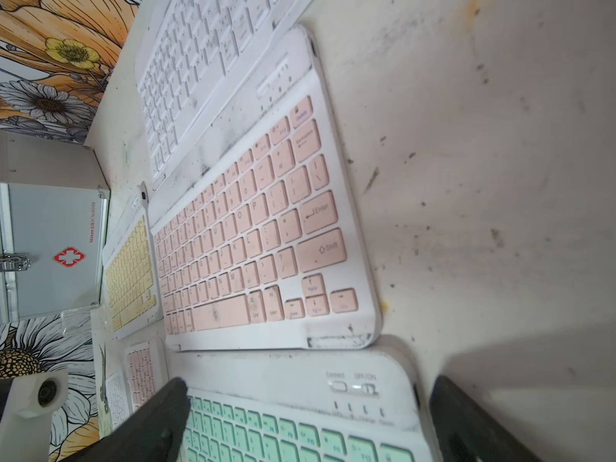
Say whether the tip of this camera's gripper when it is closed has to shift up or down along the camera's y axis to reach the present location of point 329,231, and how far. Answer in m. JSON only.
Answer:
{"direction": "up", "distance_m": 0.054}

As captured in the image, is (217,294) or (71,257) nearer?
(217,294)

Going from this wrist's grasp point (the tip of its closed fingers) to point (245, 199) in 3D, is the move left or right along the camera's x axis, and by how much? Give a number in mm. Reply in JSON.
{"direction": "left", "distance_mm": 43}

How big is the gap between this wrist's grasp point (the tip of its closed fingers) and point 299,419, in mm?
72

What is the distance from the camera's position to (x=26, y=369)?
1.779ft

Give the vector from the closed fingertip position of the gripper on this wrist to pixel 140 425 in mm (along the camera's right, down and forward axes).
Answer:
(-47, -4, -24)

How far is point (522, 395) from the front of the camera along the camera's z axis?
8.1 cm

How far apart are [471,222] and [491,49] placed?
0.174ft

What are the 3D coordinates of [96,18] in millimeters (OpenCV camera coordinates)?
(-265, -248, 335)

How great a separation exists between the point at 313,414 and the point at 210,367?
4.50 inches

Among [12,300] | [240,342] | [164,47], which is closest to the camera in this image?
[240,342]

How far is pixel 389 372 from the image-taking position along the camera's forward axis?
11.0cm

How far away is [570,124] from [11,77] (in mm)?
648

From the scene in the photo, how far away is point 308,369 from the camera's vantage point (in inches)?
5.54

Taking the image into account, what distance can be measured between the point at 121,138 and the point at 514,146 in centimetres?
45.2

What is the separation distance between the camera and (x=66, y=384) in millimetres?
237

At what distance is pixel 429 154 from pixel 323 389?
0.384 ft

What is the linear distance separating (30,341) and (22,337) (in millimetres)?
15

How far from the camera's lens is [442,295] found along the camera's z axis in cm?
9.7

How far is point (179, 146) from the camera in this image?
240 millimetres

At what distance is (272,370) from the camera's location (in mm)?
161

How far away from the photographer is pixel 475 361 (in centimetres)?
8.9

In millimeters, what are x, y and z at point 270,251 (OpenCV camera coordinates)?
(-23, 13, 159)

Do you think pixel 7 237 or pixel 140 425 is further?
pixel 7 237

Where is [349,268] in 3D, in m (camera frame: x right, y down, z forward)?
(0.020, 0.017, 0.121)

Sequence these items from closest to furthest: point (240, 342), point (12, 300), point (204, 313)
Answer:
1. point (240, 342)
2. point (204, 313)
3. point (12, 300)

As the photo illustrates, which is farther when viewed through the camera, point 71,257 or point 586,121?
point 71,257
